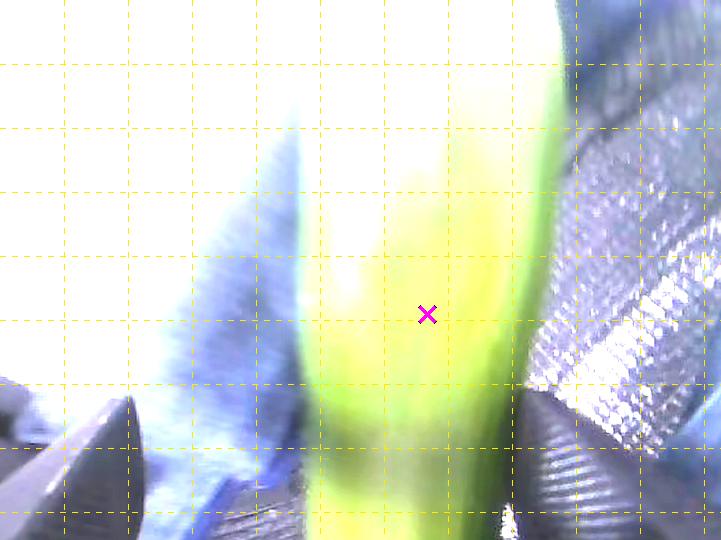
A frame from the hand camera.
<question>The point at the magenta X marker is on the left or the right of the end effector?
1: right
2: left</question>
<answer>1</answer>
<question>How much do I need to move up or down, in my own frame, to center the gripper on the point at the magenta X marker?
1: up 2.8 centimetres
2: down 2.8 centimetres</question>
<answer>1</answer>
